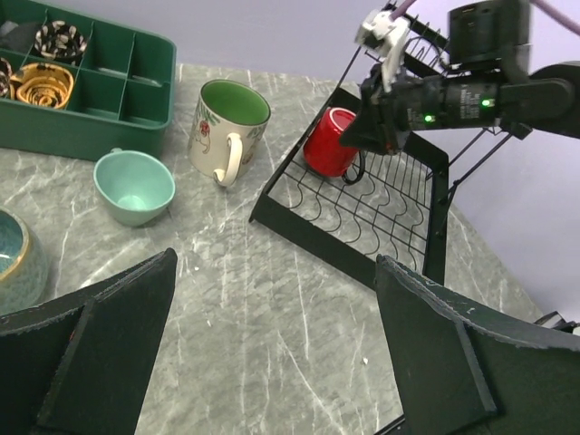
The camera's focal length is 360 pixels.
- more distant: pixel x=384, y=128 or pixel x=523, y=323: pixel x=384, y=128
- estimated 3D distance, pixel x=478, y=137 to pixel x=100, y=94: 70.1 cm
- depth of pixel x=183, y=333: 38.8 cm
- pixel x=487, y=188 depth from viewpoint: 74.1 cm
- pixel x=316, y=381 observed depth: 41.2 cm
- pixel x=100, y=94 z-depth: 51.3 cm
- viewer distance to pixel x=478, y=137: 72.9 cm
